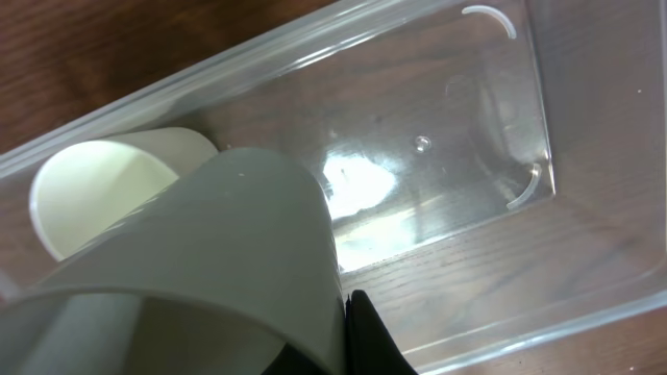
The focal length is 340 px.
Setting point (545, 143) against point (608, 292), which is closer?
point (545, 143)

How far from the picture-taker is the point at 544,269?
0.916ft

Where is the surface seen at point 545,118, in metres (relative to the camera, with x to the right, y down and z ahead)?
(0.144, -0.048, 0.232)

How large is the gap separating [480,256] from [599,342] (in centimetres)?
15.9

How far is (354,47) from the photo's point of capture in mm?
213

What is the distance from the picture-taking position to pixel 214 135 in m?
0.231

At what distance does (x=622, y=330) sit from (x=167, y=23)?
0.444 m

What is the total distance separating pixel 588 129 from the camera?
0.237 metres

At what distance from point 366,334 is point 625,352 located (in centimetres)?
38.7

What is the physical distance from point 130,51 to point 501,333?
36.6 centimetres

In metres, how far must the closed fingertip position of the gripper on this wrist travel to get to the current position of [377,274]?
0.188

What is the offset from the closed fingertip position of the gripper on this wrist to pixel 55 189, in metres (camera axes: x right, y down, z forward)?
(-0.124, -0.033, 0.054)

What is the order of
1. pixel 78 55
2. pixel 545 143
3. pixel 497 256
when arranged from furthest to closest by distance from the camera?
pixel 497 256, pixel 545 143, pixel 78 55

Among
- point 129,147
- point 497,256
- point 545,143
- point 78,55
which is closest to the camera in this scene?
point 129,147

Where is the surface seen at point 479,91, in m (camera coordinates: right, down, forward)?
(0.096, -0.064, 0.225)

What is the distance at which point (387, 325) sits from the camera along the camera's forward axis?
0.975 ft

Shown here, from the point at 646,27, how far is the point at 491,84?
10.0 centimetres

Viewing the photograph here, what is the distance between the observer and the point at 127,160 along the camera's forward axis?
15.4 cm

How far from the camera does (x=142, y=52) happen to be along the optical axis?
211mm

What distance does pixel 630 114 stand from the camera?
23.3 cm

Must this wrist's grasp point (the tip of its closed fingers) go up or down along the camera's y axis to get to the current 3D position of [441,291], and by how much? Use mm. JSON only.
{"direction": "down", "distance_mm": 53}

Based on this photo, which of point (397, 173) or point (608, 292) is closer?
point (397, 173)

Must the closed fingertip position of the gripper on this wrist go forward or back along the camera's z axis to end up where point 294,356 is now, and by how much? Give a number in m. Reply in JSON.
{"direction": "back", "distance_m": 0.036}

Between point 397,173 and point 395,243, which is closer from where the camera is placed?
point 397,173

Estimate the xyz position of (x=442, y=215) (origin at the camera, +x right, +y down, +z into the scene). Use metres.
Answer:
(0.081, 0.021, 0.258)

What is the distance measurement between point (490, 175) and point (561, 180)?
0.181 ft

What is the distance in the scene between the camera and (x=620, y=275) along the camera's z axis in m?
0.284
